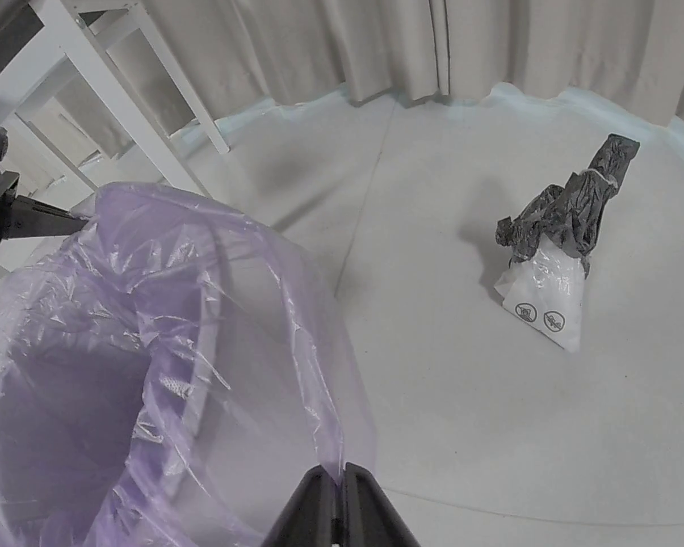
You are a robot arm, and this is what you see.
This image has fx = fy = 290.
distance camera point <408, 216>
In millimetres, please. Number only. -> 420
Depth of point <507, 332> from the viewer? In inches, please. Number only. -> 11.6
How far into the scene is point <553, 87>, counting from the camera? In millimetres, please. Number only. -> 453
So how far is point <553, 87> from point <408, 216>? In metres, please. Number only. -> 0.422
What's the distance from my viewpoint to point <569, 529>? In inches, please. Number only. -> 6.6
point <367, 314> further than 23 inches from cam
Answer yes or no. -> No.
